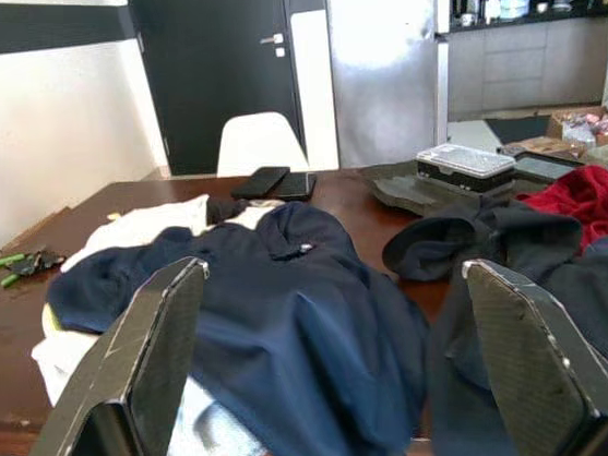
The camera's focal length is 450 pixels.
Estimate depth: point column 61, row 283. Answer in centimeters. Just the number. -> 42.4
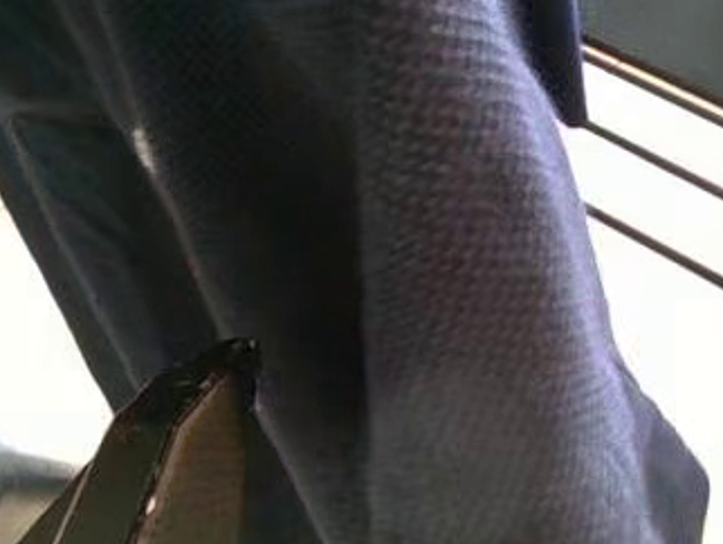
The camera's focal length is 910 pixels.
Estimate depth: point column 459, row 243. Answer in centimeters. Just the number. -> 8.0
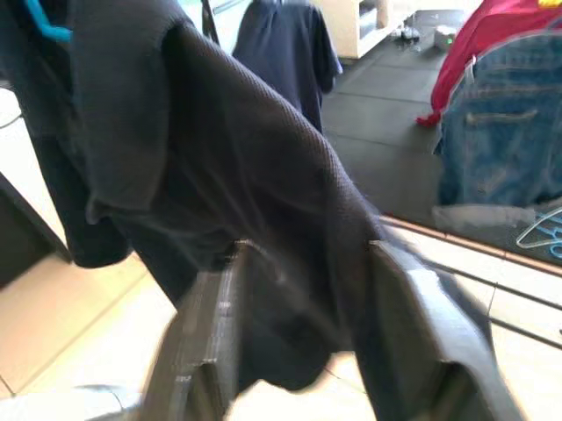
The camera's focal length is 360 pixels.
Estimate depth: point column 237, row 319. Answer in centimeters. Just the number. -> 7.9
